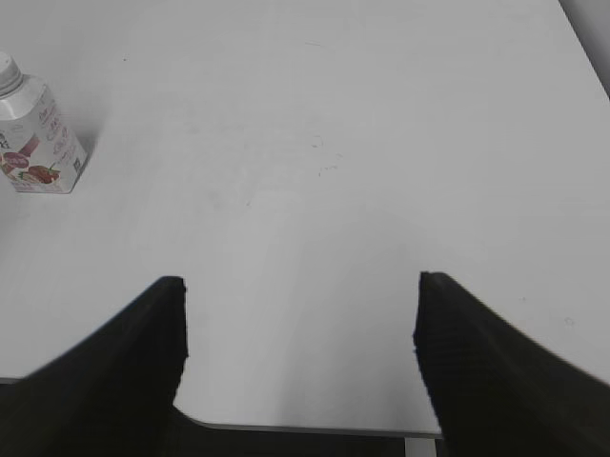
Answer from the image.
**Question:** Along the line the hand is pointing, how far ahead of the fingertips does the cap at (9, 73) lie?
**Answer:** 28.1 centimetres.

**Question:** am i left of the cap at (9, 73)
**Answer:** No.

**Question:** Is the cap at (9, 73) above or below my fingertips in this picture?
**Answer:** Above.

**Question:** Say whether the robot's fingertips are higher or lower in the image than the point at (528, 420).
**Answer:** Higher.

